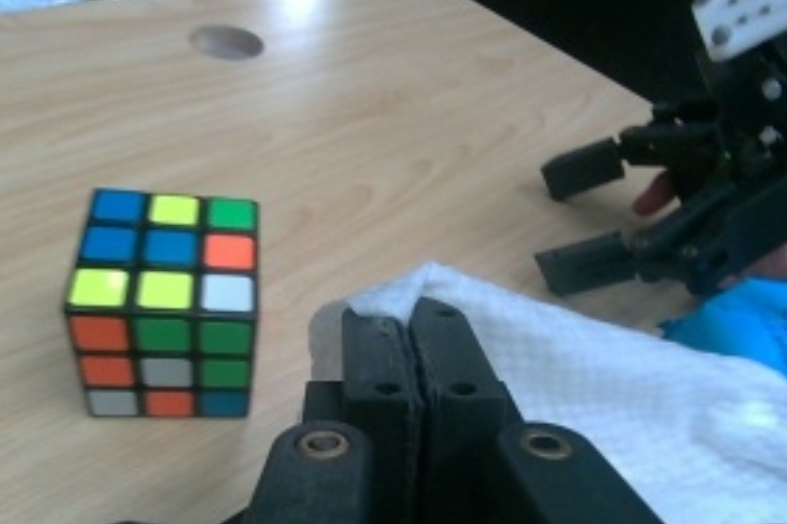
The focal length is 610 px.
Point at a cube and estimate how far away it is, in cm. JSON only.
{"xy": [161, 292], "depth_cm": 17.9}
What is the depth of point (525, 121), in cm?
40.4
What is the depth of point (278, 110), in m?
0.361
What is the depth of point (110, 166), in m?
0.302
